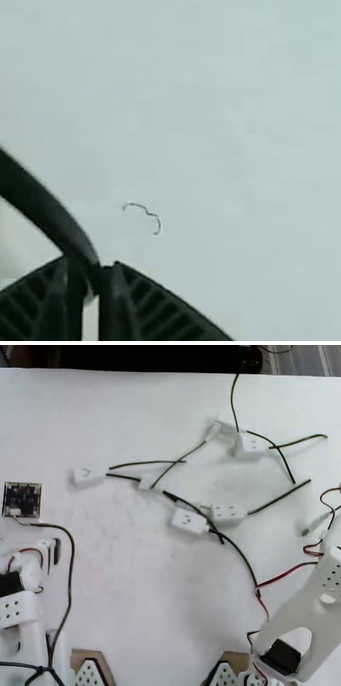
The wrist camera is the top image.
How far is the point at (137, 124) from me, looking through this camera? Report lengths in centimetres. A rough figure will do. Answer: 19 cm.
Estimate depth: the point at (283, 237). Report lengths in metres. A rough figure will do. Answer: Depth: 0.20 m.
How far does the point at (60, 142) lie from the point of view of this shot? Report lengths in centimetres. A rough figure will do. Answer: I'd say 19 cm.
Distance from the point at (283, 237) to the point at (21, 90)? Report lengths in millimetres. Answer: Looks like 93 mm.
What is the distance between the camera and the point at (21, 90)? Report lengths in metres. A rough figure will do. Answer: 0.18 m.
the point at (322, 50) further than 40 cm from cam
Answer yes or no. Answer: no
